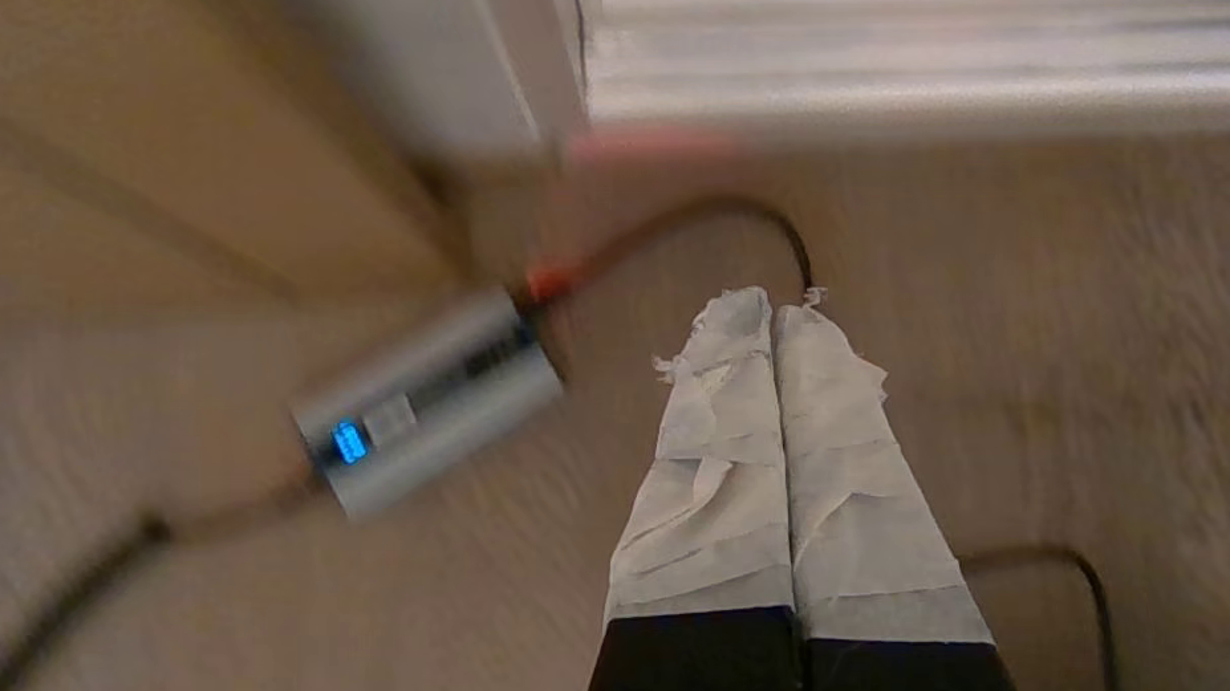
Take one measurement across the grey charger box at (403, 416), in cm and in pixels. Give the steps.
Real size: about 22.5 cm
Edge pixels: (317, 470), (535, 336)
Apparent size = sqrt((535 - 317)^2 + (470 - 336)^2) = 256 px
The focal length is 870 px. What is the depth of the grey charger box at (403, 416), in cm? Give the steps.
Distance = focal length * real size / apparent size = 870 * 22.5 / 256 = 76.5 cm
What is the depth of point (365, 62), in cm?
65.2
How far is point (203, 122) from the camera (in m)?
0.466
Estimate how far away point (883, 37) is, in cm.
81.1
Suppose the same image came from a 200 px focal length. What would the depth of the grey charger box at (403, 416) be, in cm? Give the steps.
Distance = focal length * real size / apparent size = 200 * 22.5 / 256 = 17.6 cm
